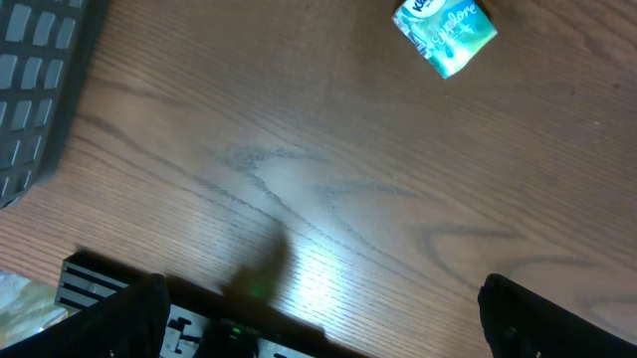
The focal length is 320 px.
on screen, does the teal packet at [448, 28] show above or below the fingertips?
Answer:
Above.
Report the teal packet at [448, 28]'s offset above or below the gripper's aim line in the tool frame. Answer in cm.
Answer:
6.8 centimeters up.
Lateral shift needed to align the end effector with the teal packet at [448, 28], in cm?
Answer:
10.7 centimeters right.
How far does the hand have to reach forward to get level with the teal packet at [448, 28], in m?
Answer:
Approximately 0.226 meters.
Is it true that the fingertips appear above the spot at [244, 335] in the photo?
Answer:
Yes.
